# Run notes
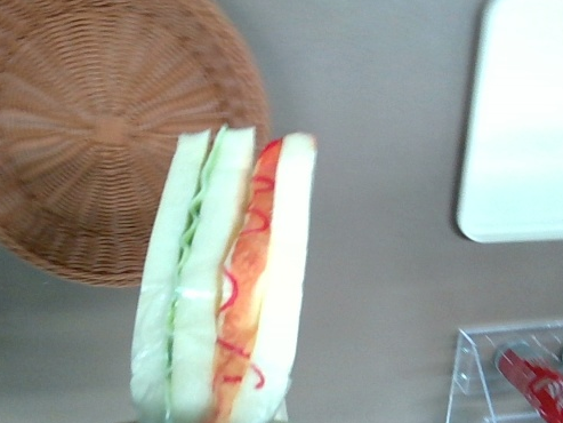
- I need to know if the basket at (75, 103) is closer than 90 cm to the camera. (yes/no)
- yes
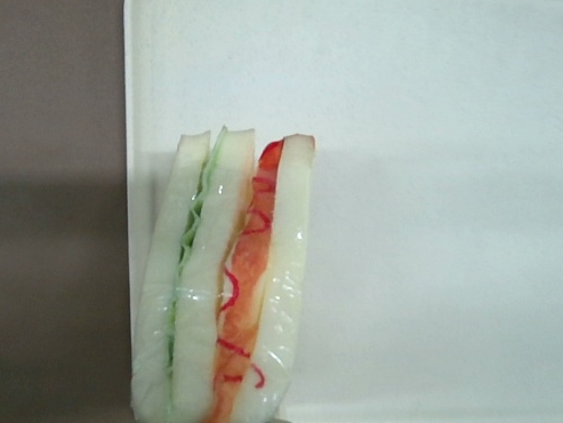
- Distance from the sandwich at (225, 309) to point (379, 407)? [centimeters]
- about 18.4 cm
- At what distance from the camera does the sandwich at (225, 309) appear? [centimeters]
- about 12.3 cm
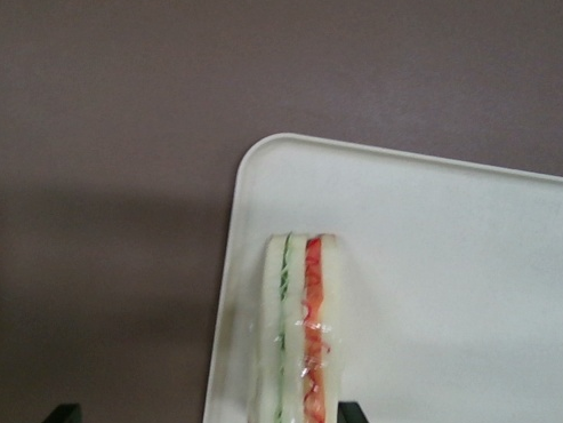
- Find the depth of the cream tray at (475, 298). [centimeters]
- about 32.6 cm
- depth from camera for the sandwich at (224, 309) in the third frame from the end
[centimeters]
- about 11.7 cm
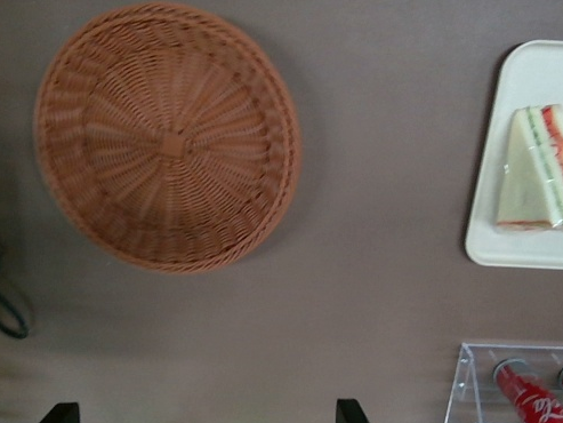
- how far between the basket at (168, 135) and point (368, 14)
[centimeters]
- about 26.1 cm
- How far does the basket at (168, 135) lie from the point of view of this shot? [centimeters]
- about 52.8 cm
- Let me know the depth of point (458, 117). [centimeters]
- about 52.1 cm
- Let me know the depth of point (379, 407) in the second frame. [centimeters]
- about 26.4 cm
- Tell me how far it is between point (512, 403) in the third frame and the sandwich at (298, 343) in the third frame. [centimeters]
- about 19.3 cm
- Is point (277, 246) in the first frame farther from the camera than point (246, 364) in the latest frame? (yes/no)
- no
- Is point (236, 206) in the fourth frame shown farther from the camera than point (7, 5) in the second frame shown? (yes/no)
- yes
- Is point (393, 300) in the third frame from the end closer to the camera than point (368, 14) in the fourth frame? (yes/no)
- yes
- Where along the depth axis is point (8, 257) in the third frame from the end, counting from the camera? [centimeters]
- about 22.6 cm
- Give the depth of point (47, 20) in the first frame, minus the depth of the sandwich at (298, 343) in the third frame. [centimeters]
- 13.2 cm
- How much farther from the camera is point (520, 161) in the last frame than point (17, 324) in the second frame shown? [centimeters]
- 28.4 cm
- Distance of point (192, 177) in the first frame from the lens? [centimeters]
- about 13.8 cm
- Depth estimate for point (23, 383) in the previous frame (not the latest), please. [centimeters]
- about 33.8 cm
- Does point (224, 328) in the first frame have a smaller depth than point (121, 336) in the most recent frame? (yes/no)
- yes
